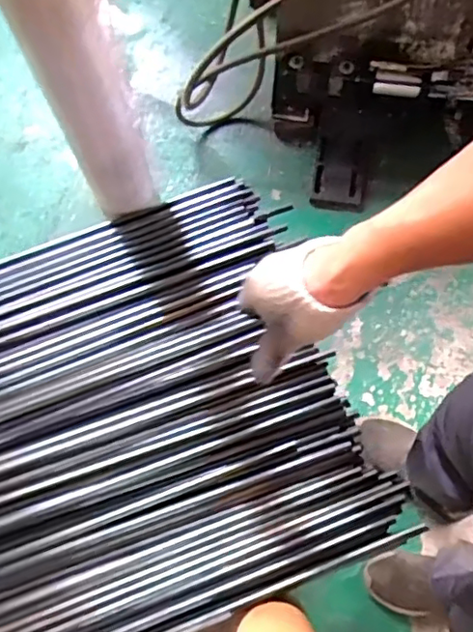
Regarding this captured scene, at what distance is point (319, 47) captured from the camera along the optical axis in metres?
1.478

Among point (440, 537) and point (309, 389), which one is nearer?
point (309, 389)

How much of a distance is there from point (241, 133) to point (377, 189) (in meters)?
0.400

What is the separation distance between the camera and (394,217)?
458 millimetres

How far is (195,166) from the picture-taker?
1646mm

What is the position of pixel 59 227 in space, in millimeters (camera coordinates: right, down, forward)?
(-455, -228, 1560)

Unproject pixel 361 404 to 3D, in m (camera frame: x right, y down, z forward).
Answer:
(0.289, 0.203, 1.408)

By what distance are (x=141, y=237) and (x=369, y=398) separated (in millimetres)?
780

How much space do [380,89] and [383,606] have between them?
1.134 m

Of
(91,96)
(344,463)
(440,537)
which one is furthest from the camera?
(440,537)

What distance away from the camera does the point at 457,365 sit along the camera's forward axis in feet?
4.613

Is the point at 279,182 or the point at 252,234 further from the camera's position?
the point at 279,182

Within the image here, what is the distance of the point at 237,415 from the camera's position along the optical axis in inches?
30.62

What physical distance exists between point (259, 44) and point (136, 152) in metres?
0.775

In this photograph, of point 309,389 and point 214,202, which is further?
point 214,202

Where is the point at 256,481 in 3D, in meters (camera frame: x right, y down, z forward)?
(0.025, 0.202, 0.757)

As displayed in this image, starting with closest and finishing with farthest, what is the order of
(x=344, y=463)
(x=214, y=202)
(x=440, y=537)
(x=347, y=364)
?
(x=344, y=463), (x=214, y=202), (x=440, y=537), (x=347, y=364)

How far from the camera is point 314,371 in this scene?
75.5 cm

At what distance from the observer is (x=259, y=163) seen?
164.9 centimetres

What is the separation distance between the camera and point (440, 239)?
0.442 metres

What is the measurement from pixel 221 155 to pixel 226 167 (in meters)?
0.037

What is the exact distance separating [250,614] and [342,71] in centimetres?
118.2

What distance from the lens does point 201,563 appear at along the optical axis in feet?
2.440
